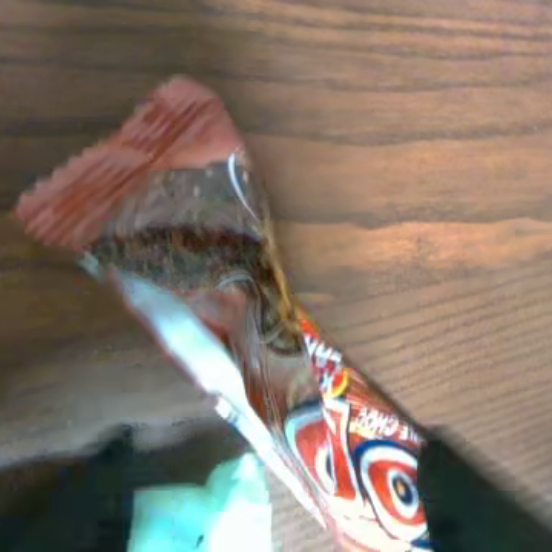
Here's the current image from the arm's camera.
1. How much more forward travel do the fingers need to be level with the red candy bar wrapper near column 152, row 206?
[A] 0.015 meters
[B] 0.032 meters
B
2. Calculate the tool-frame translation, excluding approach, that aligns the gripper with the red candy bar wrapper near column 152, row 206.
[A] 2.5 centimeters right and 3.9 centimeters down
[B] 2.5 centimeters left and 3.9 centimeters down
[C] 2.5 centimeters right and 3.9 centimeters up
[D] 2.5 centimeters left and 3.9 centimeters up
D
